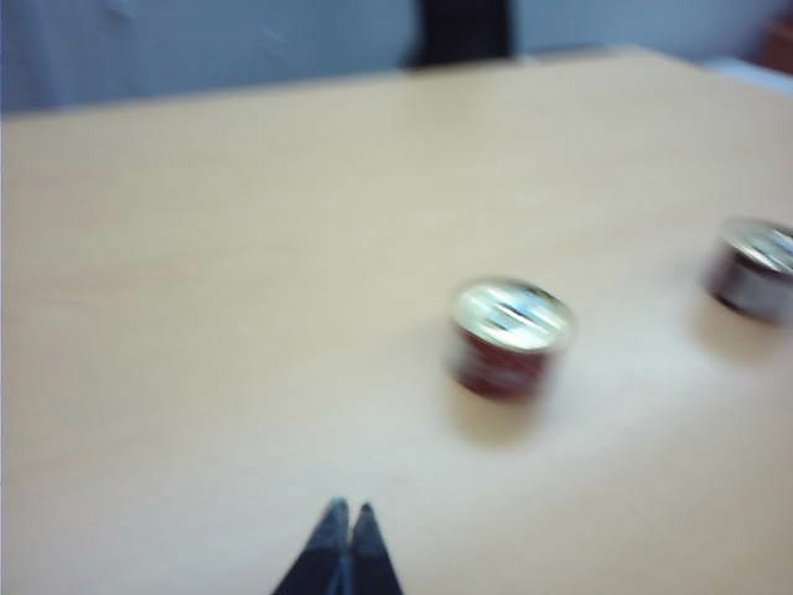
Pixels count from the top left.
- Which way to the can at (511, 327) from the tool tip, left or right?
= right
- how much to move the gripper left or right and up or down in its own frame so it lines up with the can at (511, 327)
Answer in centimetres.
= right by 5.7 / down by 6.3
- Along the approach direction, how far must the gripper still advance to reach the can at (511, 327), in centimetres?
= 16.4
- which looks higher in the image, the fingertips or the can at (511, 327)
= the can at (511, 327)
